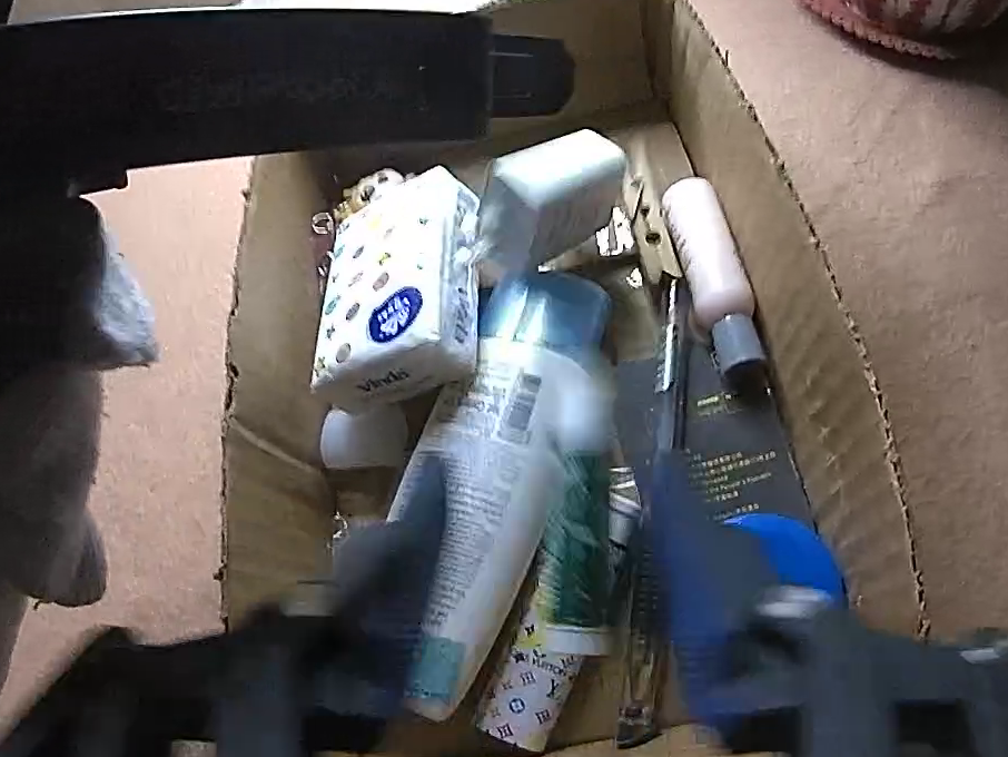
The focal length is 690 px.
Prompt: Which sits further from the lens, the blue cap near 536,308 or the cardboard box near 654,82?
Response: The cardboard box.

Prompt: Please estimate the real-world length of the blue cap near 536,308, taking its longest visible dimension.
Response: 4.0 centimeters.

